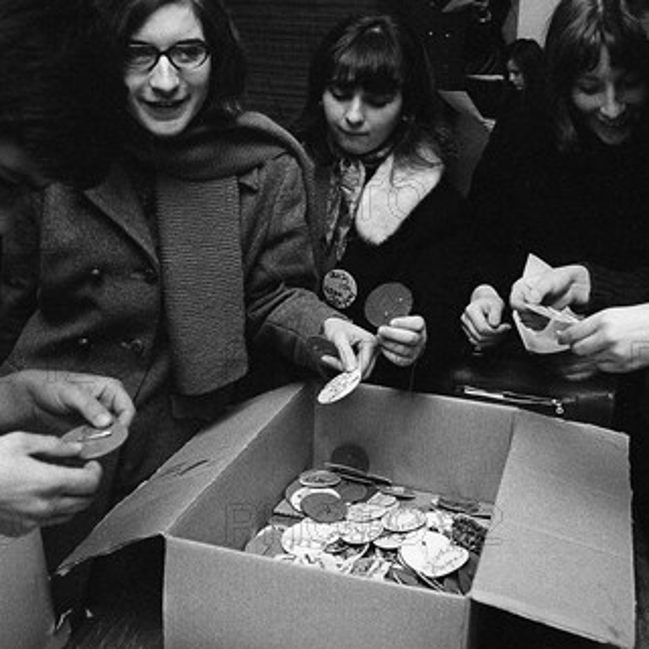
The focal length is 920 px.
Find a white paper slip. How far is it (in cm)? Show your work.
Pixel: (544, 311)
Endpoints: (532, 254), (548, 351)
Size in pixels = sqrt((548 - 532)^2 + (351 - 254)^2) = 98 px
Actual size ≈ 14.8 cm
Depth = focal length * actual size / size in pixels = 920 * 14.8 / 98 = 138.9 cm
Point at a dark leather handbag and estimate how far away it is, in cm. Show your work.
Pixel: (532, 386)
Endpoints: (449, 370), (613, 404)
Size in pixels = sqrt((613 - 449)^2 + (404 - 370)^2) = 167 px
Actual size ≈ 28.1 cm
Depth = focal length * actual size / size in pixels = 920 * 28.1 / 167 = 154.8 cm
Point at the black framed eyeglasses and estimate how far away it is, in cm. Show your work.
Pixel: (175, 53)
Endpoints: (124, 57), (209, 51)
Size in pixels = sqrt((209 - 124)^2 + (57 - 51)^2) = 85 px
Actual size ≈ 12.4 cm
Depth = focal length * actual size / size in pixels = 920 * 12.4 / 85 = 134.2 cm
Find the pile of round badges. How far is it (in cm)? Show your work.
Pixel: (366, 532)
Endpoints: (260, 530), (479, 546)
Size in pixels = sqrt((479 - 260)^2 + (546 - 530)^2) = 220 px
Actual size ≈ 31.8 cm
Depth = focal length * actual size / size in pixels = 920 * 31.8 / 220 = 133.0 cm
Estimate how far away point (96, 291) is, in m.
1.374
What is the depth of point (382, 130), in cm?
173.0
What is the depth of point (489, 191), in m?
1.826
